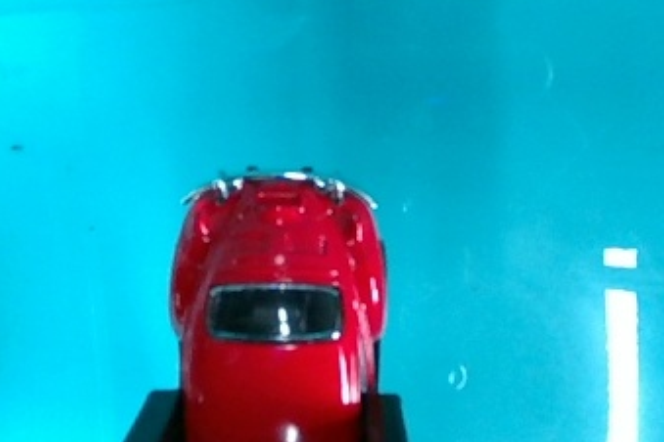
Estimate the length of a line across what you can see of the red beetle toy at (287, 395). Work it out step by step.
Physical size: about 3.3 cm
Endpoints: (185, 395), (361, 395)
Apparent size = 361 - 185 = 176 px
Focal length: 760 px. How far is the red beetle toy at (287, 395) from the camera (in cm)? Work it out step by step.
Distance = focal length * physical size / apparent size = 760 * 3.3 / 176 = 14.2 cm
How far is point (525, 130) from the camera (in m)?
0.20
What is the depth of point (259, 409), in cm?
14.1
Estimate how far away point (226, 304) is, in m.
0.14
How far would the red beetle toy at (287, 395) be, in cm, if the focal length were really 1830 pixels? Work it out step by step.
Distance = focal length * physical size / apparent size = 1830 * 3.3 / 176 = 34.3 cm
